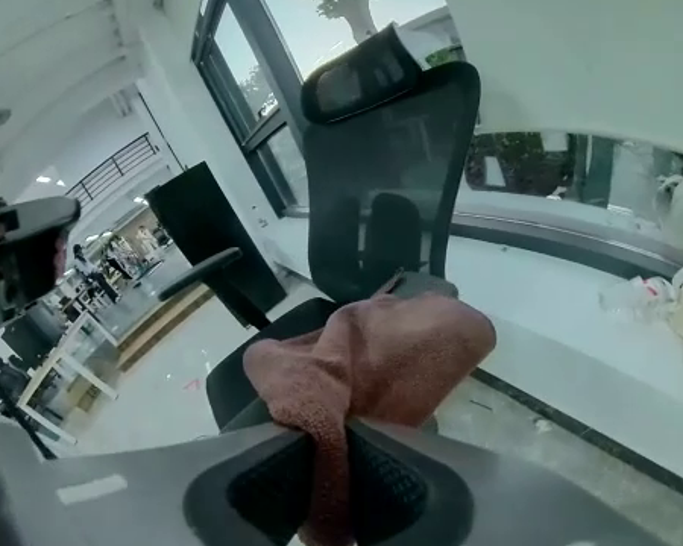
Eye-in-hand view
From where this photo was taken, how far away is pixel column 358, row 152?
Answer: 550 mm
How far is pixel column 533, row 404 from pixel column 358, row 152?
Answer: 889 mm
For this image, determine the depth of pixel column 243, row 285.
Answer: 1489 mm
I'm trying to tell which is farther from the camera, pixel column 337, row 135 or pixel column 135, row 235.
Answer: pixel column 135, row 235
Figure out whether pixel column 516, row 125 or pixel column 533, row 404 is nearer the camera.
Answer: pixel column 516, row 125
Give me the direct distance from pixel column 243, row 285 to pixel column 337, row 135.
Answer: 1203 mm
